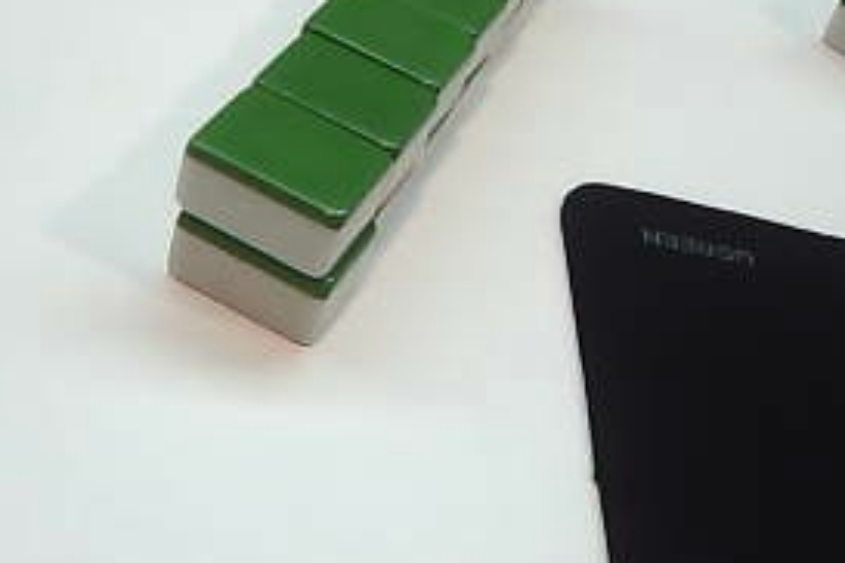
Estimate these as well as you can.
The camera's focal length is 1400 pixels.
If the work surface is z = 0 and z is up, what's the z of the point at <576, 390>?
It's 0.000 m up.
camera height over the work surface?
The camera is at 0.258 m.
